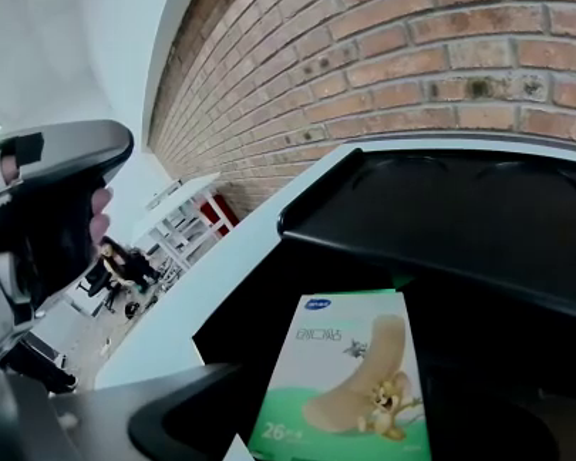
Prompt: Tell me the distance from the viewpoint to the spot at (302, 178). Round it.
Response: 0.46m

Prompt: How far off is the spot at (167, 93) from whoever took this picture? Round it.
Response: 1.28m

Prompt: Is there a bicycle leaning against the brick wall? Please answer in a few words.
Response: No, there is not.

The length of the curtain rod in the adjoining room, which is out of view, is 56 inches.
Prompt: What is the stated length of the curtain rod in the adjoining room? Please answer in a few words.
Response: 56 inches

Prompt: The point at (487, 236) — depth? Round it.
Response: 0.08m

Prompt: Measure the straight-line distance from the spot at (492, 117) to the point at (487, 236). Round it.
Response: 0.38m

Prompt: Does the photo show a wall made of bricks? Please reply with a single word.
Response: Yes

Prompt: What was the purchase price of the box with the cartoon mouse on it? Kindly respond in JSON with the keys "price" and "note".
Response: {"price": null, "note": "The price cannot be determined from the photo."}

